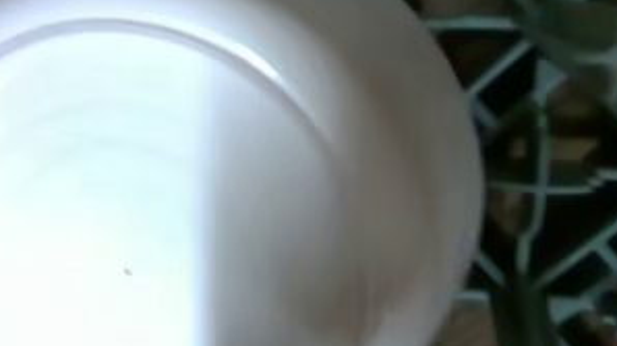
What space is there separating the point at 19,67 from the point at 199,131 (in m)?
0.031

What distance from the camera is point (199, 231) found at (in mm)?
105

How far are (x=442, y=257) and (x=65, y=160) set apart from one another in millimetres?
66

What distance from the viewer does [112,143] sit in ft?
0.343

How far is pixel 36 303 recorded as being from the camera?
0.375 ft

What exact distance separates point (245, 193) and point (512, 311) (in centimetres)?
9.5

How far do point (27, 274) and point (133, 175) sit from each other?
2.7 cm

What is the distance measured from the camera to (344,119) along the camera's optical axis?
0.333 ft

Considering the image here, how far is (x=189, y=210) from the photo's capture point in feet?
0.343

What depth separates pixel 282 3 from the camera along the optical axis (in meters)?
0.105

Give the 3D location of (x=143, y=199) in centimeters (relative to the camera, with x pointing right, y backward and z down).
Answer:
(-2.5, -10.6, 0.4)

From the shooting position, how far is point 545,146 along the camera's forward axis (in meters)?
0.167

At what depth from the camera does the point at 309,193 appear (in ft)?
0.335

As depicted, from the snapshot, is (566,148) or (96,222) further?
(566,148)

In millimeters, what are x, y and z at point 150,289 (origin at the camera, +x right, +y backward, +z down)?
(-25, -109, 18)

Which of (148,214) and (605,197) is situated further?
(605,197)

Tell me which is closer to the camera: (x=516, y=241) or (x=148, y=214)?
(x=148, y=214)

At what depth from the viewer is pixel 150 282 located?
10.8 cm

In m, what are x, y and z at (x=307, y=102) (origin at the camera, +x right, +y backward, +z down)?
(0.000, -0.100, -0.010)
